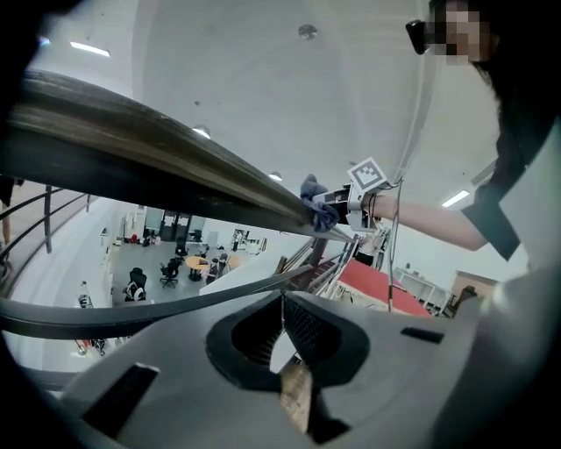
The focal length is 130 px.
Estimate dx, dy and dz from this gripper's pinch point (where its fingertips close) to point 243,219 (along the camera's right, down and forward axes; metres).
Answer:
(-0.070, -0.061, 0.092)

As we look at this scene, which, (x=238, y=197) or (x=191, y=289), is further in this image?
(x=191, y=289)

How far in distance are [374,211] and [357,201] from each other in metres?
0.055

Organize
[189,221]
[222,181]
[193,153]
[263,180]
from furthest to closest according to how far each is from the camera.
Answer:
1. [189,221]
2. [263,180]
3. [222,181]
4. [193,153]

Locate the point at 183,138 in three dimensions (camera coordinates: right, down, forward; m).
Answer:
(-0.093, -0.081, 0.094)

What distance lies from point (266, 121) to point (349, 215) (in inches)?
180.79

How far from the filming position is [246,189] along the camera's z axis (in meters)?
0.175

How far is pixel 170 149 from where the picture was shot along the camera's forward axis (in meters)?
0.089

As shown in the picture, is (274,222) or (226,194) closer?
(226,194)

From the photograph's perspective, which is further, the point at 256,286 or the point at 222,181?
the point at 256,286

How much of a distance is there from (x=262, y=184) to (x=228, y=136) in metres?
5.999

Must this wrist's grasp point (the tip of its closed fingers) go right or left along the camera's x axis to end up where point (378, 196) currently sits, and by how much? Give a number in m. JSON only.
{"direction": "right", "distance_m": 0.215}

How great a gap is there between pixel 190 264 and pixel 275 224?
5977mm

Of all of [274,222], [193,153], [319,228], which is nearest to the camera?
[193,153]

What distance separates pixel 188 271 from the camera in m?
5.198

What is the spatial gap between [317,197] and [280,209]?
0.473 ft

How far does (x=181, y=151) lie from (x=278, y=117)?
14.417 feet

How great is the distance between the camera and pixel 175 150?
0.093 meters

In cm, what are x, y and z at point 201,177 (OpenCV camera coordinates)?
(-8.6, -5.0, 12.2)

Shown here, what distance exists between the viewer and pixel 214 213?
0.158 meters

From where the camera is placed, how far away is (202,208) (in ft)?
0.468

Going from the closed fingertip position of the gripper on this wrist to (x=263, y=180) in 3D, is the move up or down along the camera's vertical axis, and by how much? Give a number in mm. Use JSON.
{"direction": "up", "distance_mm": 120}

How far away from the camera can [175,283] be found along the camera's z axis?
13.586 ft

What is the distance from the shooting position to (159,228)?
6111 mm

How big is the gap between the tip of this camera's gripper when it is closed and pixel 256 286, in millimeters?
261

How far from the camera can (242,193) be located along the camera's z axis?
0.172 meters

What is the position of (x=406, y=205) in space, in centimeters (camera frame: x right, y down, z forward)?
(27.8, -4.3, 23.5)
